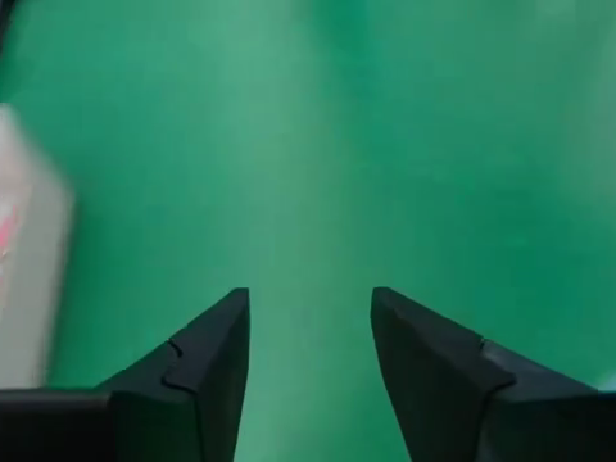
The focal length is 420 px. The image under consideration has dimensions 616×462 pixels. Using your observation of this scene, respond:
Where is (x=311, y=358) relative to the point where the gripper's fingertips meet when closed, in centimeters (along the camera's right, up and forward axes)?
(0.0, -5.3, 13.0)

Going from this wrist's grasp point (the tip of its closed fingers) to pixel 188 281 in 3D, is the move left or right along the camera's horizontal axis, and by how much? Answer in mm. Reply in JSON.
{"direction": "left", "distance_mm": 80}

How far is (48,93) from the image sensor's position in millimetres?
364

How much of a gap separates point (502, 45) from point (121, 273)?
0.33 m

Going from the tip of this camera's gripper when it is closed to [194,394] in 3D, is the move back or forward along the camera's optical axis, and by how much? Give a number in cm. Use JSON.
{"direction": "back", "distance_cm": 5.3}

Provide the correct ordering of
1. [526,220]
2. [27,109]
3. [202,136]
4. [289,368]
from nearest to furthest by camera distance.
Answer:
[289,368] → [526,220] → [202,136] → [27,109]

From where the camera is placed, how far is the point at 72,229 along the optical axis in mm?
296

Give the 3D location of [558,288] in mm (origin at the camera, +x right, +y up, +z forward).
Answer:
(141, -32, 246)

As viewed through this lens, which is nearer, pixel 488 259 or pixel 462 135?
pixel 488 259

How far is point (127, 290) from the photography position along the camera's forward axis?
26.9 cm

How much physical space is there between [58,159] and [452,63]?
0.32 meters

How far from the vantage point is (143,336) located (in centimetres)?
25.4

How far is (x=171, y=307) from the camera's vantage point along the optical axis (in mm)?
261

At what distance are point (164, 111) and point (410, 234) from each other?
221mm

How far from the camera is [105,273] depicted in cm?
27.7

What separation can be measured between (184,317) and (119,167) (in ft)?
0.46

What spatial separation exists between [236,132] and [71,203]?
13.5 centimetres

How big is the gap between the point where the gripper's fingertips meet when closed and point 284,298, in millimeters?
150

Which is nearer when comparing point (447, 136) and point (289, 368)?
point (289, 368)

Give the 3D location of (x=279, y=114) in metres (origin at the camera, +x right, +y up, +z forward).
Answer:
(-0.023, 0.090, 0.323)

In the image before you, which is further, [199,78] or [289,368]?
[199,78]

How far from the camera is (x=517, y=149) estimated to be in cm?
28.9

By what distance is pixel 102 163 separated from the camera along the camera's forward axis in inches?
12.63

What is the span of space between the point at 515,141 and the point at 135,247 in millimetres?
270

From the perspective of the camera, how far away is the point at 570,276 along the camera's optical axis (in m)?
0.25

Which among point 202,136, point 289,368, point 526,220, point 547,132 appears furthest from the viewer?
point 202,136

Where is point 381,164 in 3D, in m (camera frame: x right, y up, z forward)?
(0.050, 0.046, 0.294)
